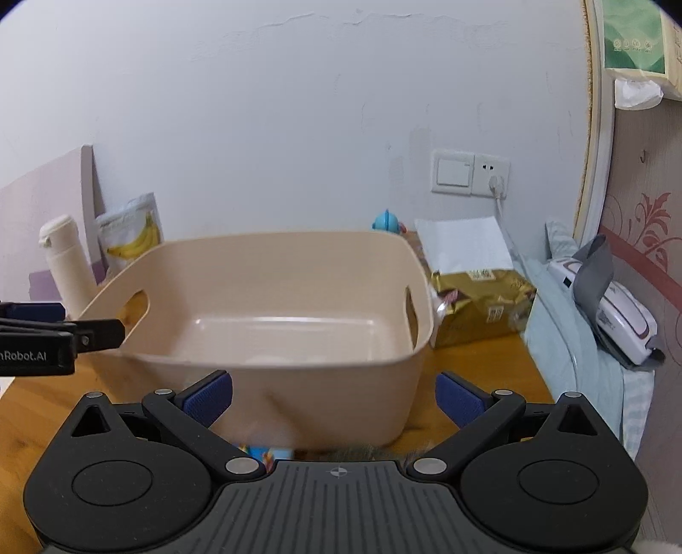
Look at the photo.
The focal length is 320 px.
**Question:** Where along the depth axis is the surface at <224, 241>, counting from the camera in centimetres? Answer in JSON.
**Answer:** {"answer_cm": 34.7}

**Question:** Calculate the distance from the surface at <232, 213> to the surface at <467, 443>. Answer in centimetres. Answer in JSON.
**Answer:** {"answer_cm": 66.5}

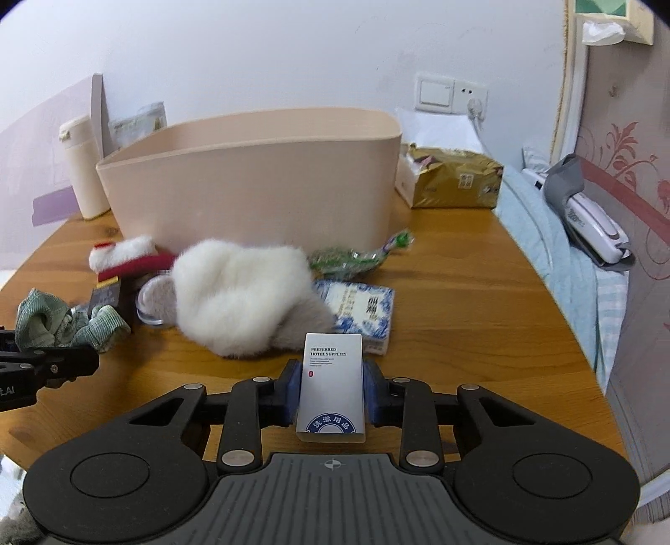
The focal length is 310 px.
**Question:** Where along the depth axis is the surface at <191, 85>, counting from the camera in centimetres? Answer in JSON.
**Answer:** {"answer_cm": 55.2}

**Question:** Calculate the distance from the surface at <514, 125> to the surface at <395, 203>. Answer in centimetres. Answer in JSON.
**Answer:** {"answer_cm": 50.7}

